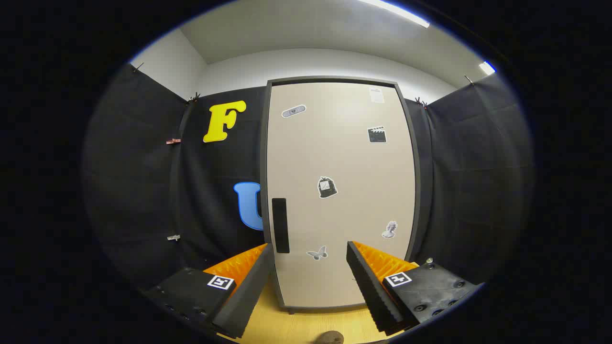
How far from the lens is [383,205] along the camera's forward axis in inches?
13.59

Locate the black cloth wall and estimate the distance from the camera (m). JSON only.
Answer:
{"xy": [215, 200], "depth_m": 0.786}

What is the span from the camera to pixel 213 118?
2.634 ft

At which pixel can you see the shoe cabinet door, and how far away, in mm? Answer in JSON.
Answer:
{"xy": [342, 191], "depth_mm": 351}

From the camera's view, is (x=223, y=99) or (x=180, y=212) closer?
(x=180, y=212)

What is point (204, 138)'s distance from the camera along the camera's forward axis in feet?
2.615

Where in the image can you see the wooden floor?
(306,325)

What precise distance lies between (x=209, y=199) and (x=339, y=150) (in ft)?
2.657

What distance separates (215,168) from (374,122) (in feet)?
2.797

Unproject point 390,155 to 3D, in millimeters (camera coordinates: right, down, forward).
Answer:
(197, -65, 345)

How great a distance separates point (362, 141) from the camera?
349 mm

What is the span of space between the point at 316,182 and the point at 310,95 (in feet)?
0.859

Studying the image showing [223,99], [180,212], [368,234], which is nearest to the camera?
[368,234]

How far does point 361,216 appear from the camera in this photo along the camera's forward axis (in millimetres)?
348

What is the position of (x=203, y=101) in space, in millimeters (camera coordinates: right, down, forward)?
(-769, -641, 801)

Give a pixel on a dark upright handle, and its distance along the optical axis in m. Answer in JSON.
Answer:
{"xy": [280, 225], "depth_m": 0.358}

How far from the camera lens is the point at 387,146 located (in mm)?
345

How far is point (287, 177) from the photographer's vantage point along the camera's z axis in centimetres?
35.8

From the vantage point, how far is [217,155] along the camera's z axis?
2.634ft

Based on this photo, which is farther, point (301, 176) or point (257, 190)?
point (257, 190)

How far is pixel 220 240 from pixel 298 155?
0.815 meters
